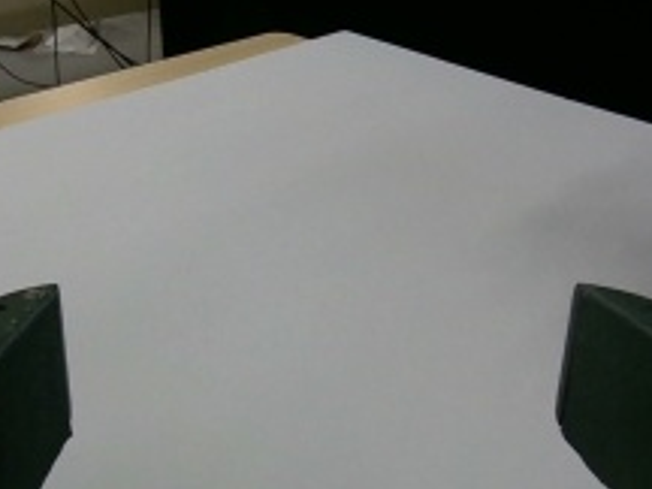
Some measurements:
**From the camera's viewpoint, is the spot at pixel <236, 242> closer in than the spot at pixel <526, 146>? Answer yes or no.**
yes

**depth check: the spot at pixel <76, 285> beyond the spot at pixel <472, 246>? Answer yes or no.**
no

**Find which of the spot at pixel <31, 475> and the spot at pixel <421, 399> lies farther from the camera.**
spot at pixel <421, 399>

**depth of the spot at pixel <469, 197>
Use cm. Just the number.**
43.0

